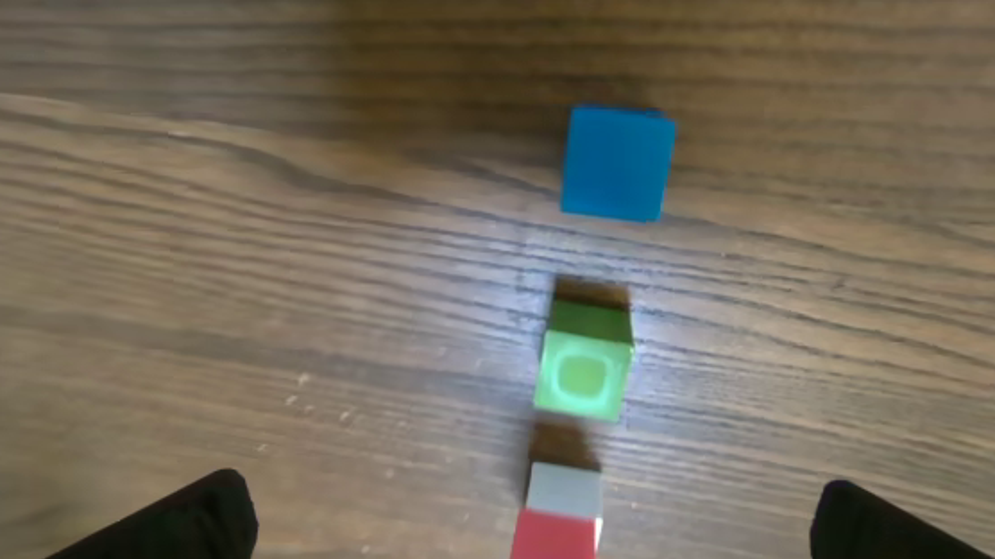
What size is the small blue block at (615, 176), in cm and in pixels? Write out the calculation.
Physical size ≈ 2.6 cm
Endpoints: (610, 218), (625, 109)
Apparent size = √((625 - 610)² + (218 - 109)²) = 110 px
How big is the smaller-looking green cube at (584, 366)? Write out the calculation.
Physical size ≈ 3.5 cm
Endpoints: (577, 414), (595, 306)
Apparent size = √((595 - 577)² + (414 - 306)²) = 109 px
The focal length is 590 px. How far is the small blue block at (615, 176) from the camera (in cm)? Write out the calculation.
Depth = focal length · physical size / apparent size = 590 · 2.6 / 110 = 13.9 cm
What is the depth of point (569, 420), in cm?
20.9
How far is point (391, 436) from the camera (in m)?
0.219
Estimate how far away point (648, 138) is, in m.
0.144
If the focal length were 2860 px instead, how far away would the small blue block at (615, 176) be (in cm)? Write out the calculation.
Depth = focal length · physical size / apparent size = 2860 · 2.6 / 110 = 67.6 cm
